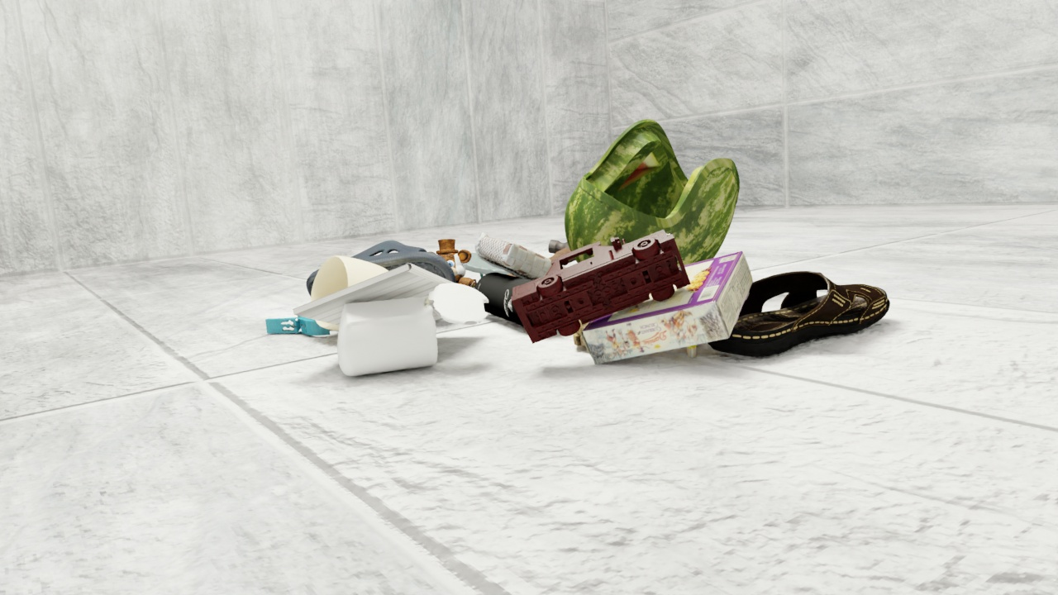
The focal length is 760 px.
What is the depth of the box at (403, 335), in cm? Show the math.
Edge pixels: (337, 346), (487, 314)
Real span across the line of sight ≈ 16.4 cm
Span in pixels = √((487 − 337)² + (346 − 314)²) = 153 px
Distance from the camera = focal length × real span ÷ span in pixels = 760 × 16.4 ÷ 153 = 81.5 cm
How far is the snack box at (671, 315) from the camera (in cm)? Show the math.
Edge pixels: (580, 335), (750, 289)
Real span across the line of sight ≈ 18.5 cm
Span in pixels = √((750 − 580)² + (335 − 289)²) = 176 px
Distance from the camera = focal length × real span ÷ span in pixels = 760 × 18.5 ÷ 176 = 79.9 cm
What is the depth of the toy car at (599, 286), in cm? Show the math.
Edge pixels: (516, 314), (679, 252)
Real span across the line of sight ≈ 17.8 cm
Span in pixels = √((679 − 516)² + (314 − 252)²) = 174 px
Distance from the camera = focal length × real span ÷ span in pixels = 760 × 17.8 ÷ 174 = 77.7 cm
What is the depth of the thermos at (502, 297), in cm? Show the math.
Edge pixels: (483, 275), (520, 324)
Real span across the line of sight ≈ 8.1 cm
Span in pixels = √((520 − 483)² + (324 − 275)²) = 61 px
Distance from the camera = focal length × real span ÷ span in pixels = 760 × 8.1 ÷ 61 = 100.9 cm
